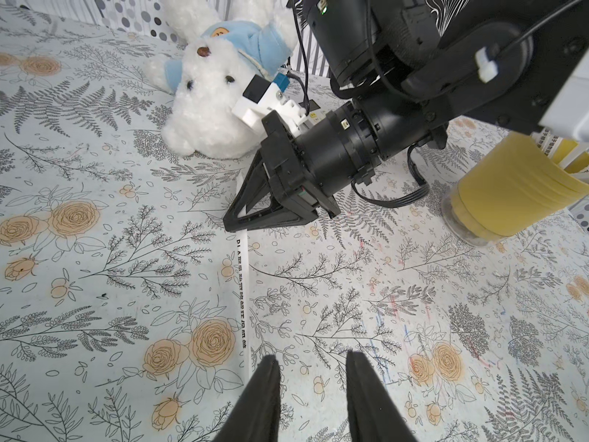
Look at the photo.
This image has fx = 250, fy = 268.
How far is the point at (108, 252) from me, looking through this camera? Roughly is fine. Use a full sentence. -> The range from the camera to the point at (108, 252) is 25 centimeters.
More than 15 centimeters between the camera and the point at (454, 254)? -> yes
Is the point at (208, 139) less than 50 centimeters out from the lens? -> yes
